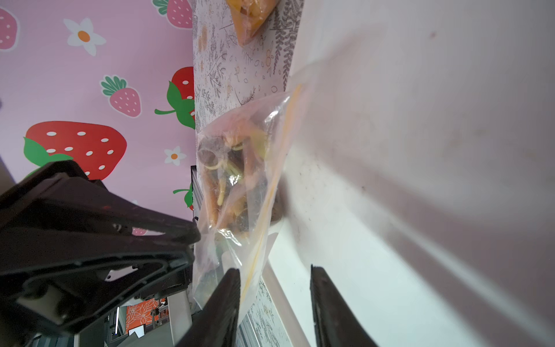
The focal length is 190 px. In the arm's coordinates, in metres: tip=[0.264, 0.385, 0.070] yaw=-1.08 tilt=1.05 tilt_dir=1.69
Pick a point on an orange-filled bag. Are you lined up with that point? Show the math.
Orange-filled bag: at (249, 11)
Spot straight below the gripper: (348, 249)
Error right in the image ≈ -0.087 m
Error up in the image ≈ 0.161 m
Image right, in the arm's axes = (cos(yaw), sin(yaw)) = (cos(-1.08), sin(-1.08)) = (0.471, -0.882)
Image up, in the arm's axes = (-sin(yaw), cos(yaw)) = (0.882, 0.471)
Move = error right · image right + error up · image up = -0.087 · (0.471, -0.882) + 0.161 · (0.882, 0.471) = (0.101, 0.153) m
New position = tip + move = (0.264, 0.385) + (0.101, 0.153) = (0.365, 0.538) m
Length of the move = √(0.101² + 0.153²) = 0.183 m
Lined up (within 0.02 m)? 0.183 ≥ 0.02, so no
